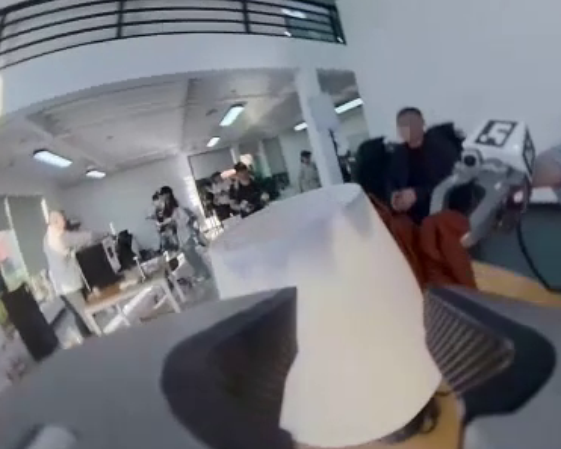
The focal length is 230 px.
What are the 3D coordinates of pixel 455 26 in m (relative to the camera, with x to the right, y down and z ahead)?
(1.506, -1.821, 1.161)

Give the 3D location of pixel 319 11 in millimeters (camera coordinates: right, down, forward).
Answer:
(356, -3089, 2435)

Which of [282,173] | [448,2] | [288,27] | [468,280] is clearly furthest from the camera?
[282,173]

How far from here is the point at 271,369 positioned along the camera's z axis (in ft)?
0.281

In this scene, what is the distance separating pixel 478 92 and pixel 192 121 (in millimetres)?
4216

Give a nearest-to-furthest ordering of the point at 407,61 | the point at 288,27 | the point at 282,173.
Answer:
the point at 407,61
the point at 288,27
the point at 282,173

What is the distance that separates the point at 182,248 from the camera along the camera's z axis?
12.025ft

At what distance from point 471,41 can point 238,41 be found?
2.417m

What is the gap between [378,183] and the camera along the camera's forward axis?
1.548 metres

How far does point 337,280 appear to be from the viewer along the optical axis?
133mm

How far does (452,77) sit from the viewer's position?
1.444 m

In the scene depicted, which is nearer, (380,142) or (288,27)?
(380,142)

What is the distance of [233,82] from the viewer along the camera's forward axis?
2.828m

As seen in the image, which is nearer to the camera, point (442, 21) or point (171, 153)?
point (442, 21)

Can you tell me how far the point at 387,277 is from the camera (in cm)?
13.3

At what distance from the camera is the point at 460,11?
41.19 inches

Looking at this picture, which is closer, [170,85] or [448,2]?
[448,2]

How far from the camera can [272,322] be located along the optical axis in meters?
0.087

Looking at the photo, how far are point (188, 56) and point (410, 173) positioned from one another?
92.55 inches

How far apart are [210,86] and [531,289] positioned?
3.514 meters

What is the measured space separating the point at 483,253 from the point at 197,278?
3.874 meters

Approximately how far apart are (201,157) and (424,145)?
5.065 metres

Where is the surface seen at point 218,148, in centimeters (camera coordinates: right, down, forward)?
(-153.2, -173.5, 538.3)
